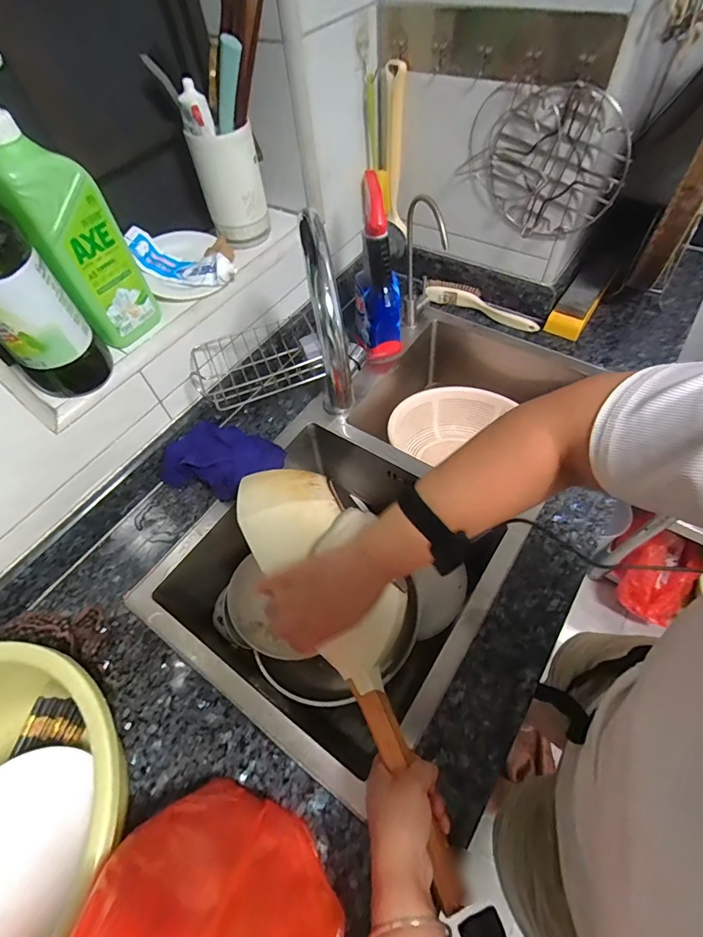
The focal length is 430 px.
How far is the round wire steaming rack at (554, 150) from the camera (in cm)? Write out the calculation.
Edges: (458, 169), (629, 169)
True size ≈ 26.4 cm
Apparent size = 629 - 458 = 171 px
Depth = focal length · true size / apparent size = 430 · 26.4 / 171 = 66.4 cm
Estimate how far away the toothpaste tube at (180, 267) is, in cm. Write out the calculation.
Edges: (126, 242), (235, 273)
True size ≈ 17.1 cm
Apparent size = √((235 - 126)² + (273 - 242)²) = 113 px
Depth = focal length · true size / apparent size = 430 · 17.1 / 113 = 65.1 cm
